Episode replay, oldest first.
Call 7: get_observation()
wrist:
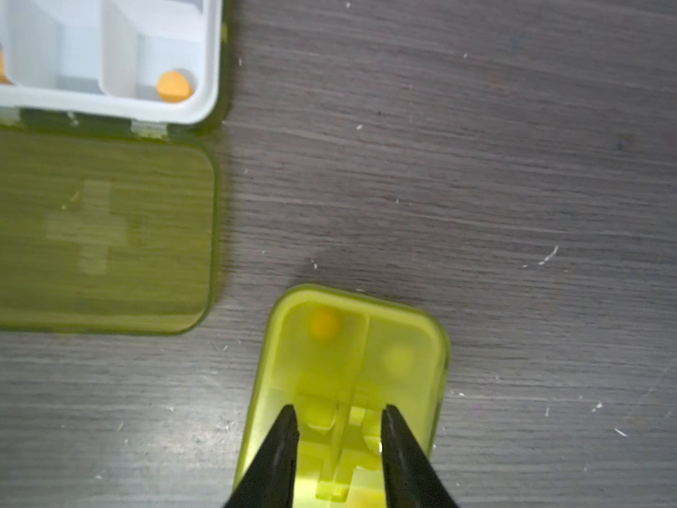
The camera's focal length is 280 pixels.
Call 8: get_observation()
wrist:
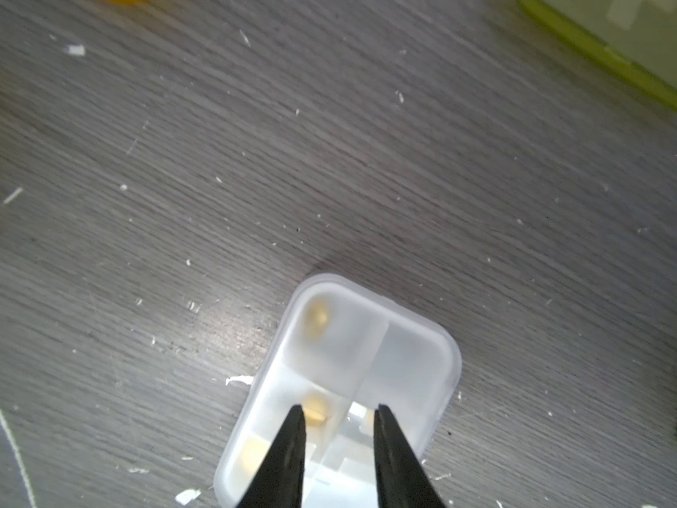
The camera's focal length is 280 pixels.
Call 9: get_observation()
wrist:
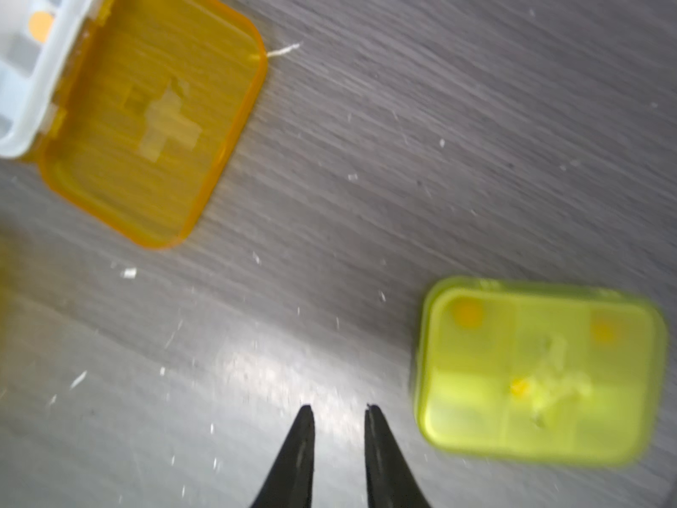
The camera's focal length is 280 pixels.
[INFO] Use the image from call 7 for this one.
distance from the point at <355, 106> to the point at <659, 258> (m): 0.154
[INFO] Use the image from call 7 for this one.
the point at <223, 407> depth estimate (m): 0.120
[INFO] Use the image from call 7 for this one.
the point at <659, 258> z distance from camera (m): 0.126
